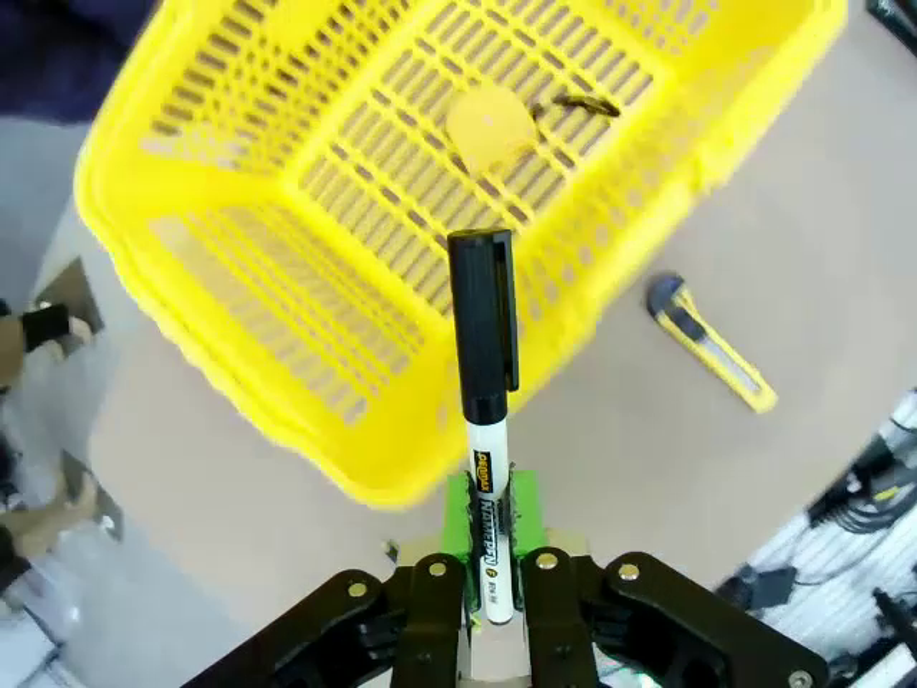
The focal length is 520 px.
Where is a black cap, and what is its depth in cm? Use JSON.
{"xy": [479, 251], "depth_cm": 11.4}
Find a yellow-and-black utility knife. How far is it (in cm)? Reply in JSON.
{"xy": [669, 304], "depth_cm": 37.0}
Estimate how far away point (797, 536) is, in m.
0.553
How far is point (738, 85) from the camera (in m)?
0.192
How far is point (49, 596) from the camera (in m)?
2.021
